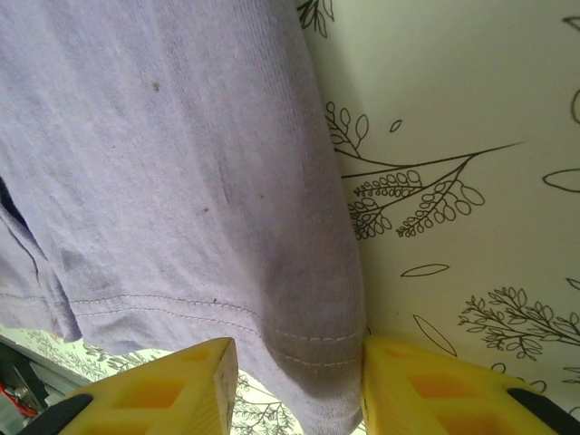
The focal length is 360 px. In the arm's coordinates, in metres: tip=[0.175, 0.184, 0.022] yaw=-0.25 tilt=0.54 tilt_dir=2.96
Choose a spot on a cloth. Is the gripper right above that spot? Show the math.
Cloth: pixel (169, 171)
Where the gripper would land: (297, 352)
Gap right in the image ≈ -0.043 m
Gap up in the image ≈ 0.041 m
Image right, in the arm's axes = (cos(yaw), sin(yaw)) = (cos(-0.25), sin(-0.25)) = (0.969, -0.247)
Image up, in the arm's axes = (-sin(yaw), cos(yaw)) = (0.247, 0.969)
Move = gap right × image right + gap up × image up = -0.043 × (0.969, -0.247) + 0.041 × (0.247, 0.969) = (-0.032, 0.050) m
New position = tip + move = (0.175, 0.184) + (-0.032, 0.050) = (0.143, 0.234) m
Length of the move = √((-0.032)² + 0.050²) = 0.059 m
Lined up (within 0.02 m)? 0.059 ≥ 0.02, so no
